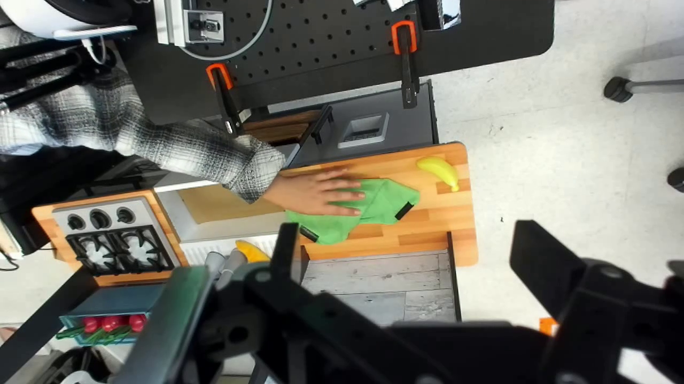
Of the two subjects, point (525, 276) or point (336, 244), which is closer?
point (525, 276)

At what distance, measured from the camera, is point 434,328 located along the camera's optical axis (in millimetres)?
95

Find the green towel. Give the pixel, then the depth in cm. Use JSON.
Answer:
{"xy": [386, 200], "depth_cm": 80.2}

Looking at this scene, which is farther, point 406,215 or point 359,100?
point 359,100

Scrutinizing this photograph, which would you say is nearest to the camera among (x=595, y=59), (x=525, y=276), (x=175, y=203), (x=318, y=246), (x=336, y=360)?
(x=336, y=360)

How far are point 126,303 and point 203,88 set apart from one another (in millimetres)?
732

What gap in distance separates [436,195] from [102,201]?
2.705 feet

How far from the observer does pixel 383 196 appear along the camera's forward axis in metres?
0.798

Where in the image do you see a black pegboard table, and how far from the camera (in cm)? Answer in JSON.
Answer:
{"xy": [321, 42], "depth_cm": 53.4}

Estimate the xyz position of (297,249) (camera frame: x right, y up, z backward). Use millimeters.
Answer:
(-15, -20, -135)

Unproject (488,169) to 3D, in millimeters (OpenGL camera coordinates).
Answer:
(510, 80, -1362)

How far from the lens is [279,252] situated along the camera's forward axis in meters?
0.129

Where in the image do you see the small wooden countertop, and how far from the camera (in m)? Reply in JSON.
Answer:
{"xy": [427, 227], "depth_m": 0.826}

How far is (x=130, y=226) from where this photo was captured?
1016 millimetres

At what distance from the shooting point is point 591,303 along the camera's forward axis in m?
0.094

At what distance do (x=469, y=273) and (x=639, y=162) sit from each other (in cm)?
69.6

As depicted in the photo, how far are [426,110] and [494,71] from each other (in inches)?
14.87

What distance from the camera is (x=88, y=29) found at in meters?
0.517

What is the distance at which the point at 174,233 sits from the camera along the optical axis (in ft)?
3.363

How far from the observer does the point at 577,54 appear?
113.5 centimetres
